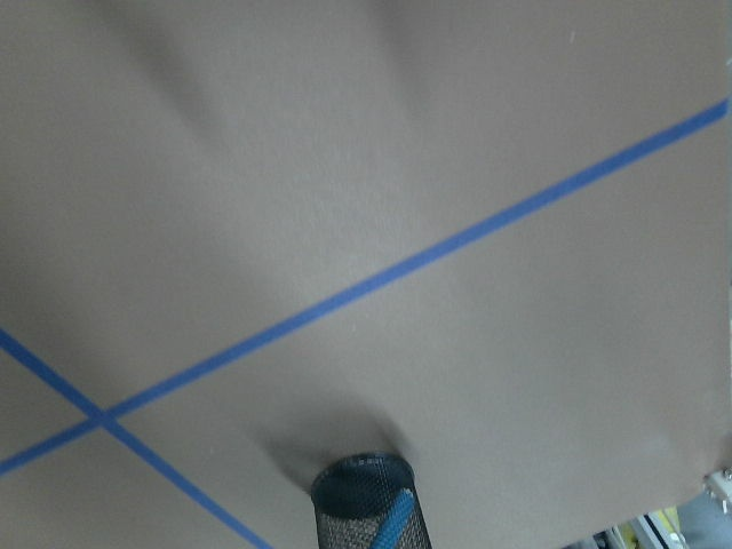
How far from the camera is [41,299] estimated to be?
276 millimetres

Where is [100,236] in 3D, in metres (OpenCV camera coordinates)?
(-0.132, -0.018, 0.262)

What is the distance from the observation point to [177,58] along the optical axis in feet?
0.734

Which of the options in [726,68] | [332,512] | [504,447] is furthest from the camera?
[504,447]

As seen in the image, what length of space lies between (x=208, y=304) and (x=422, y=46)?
17.6cm

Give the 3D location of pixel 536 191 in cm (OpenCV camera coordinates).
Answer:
(9.4, -4.5, 29.2)

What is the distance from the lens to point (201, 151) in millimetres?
247

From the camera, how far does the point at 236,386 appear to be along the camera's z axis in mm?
336

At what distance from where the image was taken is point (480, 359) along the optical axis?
1.187 ft

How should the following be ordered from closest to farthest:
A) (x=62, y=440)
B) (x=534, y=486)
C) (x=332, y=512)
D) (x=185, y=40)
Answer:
(x=185, y=40)
(x=62, y=440)
(x=332, y=512)
(x=534, y=486)

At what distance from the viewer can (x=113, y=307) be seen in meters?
0.286

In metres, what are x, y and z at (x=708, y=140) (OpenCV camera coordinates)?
(0.190, -0.073, 0.291)

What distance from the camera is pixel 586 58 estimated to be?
254mm

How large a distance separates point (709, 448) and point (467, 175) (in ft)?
1.295

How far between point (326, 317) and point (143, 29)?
6.91 inches

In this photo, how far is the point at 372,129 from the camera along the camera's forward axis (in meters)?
0.255

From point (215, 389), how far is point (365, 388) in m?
0.098

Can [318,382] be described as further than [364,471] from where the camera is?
No

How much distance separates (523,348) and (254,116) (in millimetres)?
234

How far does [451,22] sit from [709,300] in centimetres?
27.4

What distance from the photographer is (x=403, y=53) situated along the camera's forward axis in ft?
0.781

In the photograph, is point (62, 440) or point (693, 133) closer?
point (693, 133)
